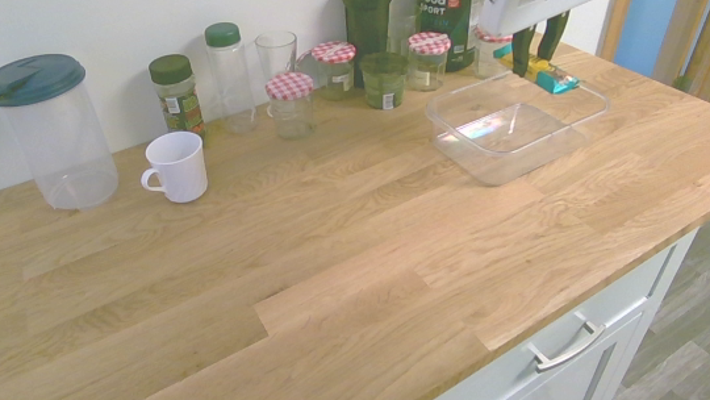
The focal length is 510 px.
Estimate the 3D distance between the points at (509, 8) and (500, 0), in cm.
1.8
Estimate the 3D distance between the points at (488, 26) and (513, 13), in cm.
3.3
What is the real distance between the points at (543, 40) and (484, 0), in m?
0.151
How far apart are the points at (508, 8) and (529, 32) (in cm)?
7.8
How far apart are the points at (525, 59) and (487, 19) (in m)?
0.112
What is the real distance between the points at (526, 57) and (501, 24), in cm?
10.4
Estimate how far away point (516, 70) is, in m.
0.761
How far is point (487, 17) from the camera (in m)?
0.653
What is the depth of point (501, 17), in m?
0.638
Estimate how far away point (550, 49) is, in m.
0.738
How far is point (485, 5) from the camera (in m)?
0.648
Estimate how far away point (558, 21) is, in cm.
70.5
